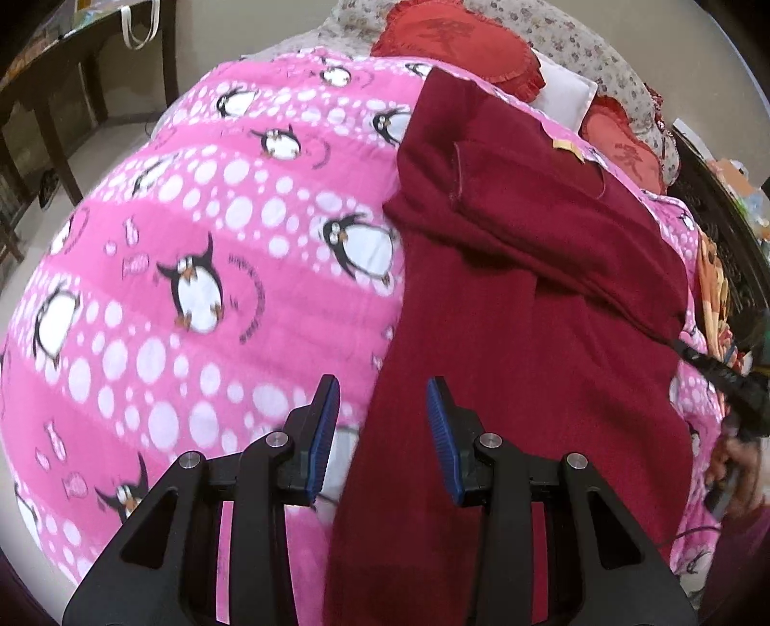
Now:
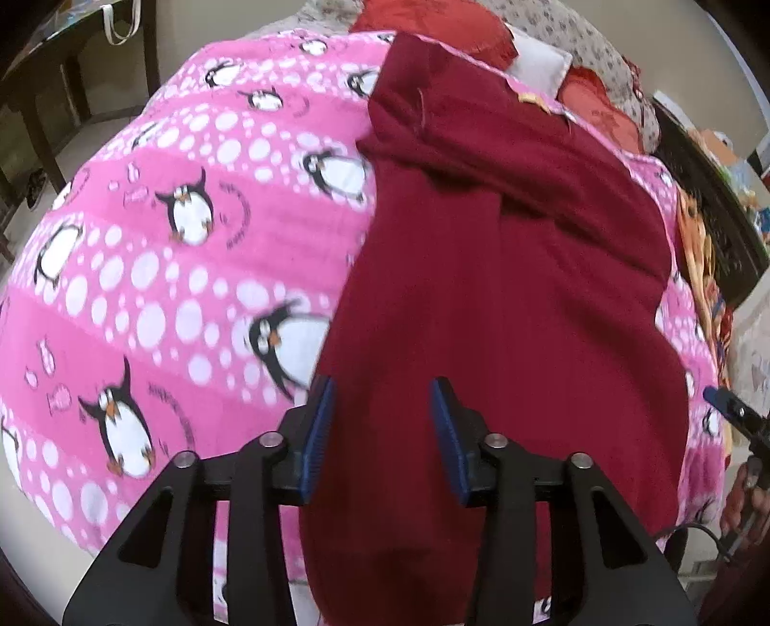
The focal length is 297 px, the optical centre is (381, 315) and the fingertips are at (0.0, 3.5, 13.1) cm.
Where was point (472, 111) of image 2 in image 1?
[508, 169]
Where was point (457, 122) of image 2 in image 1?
[493, 184]
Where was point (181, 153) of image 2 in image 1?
[185, 212]
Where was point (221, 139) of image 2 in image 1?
[230, 196]
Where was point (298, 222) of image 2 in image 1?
[317, 311]
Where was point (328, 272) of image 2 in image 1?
[352, 377]
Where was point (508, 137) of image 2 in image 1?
[544, 201]
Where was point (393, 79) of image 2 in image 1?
[426, 127]
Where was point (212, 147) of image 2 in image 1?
[220, 206]
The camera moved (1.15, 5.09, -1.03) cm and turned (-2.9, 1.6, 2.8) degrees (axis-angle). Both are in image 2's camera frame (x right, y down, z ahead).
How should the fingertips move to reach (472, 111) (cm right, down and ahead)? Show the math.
Match in image 1: (508, 169)
Lens distortion: too large to triangulate
Depth by eye ≈ 22.5 cm
Right of the camera ≈ 8.7 cm
Down from the camera ≈ -19.4 cm
From the fingertips = (right, down, depth) − fingertips = (8.7, -19.4, 22.5) − (0.0, 3.5, 13.1) = (8.7, -22.9, 9.4) cm
Between the fingers? no
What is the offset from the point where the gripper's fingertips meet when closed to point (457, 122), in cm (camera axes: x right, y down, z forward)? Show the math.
Match in image 1: (493, 184)
Lens distortion: too large to triangulate
Depth by eye ≈ 21.5 cm
Right of the camera ≈ 6.7 cm
Down from the camera ≈ -16.9 cm
From the fingertips = (right, down, depth) − fingertips = (6.7, -16.9, 21.5) − (0.0, 3.5, 13.1) = (6.7, -20.4, 8.4) cm
Between the fingers? no
